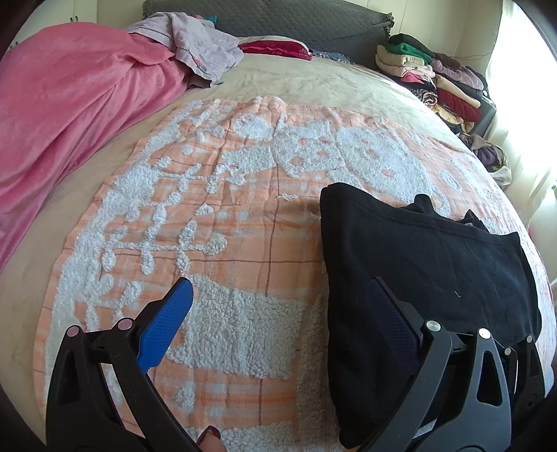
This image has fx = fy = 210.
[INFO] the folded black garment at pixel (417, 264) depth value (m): 0.17
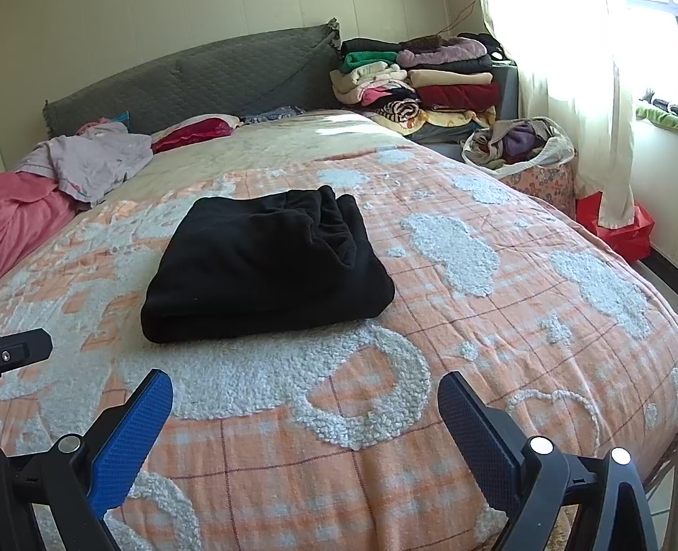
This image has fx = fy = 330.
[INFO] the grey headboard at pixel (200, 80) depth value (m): 1.75
